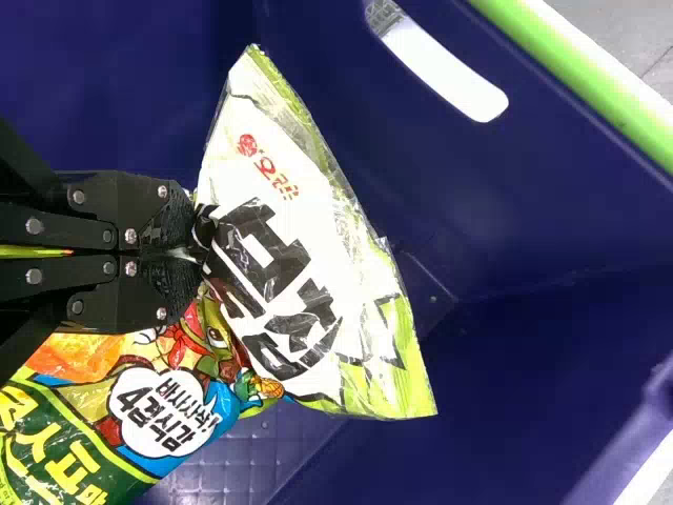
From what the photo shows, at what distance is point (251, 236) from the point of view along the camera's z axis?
13.2cm

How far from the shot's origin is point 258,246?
132 mm

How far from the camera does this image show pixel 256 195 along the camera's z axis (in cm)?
12.9

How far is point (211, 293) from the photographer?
0.453 ft

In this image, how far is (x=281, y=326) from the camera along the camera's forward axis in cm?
12.8

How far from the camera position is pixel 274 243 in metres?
0.131

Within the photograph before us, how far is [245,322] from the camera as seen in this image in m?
0.130
